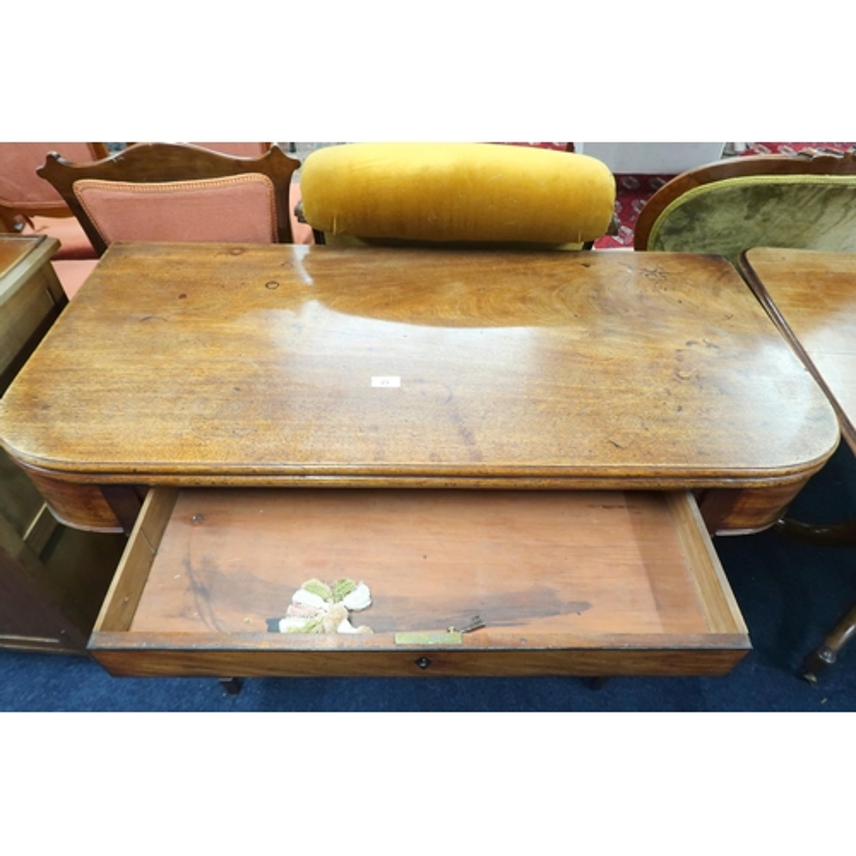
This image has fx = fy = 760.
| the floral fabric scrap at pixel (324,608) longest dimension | 129 millimetres |
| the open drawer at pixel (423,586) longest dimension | 761 millimetres |
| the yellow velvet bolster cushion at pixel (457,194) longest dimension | 453 millimetres |
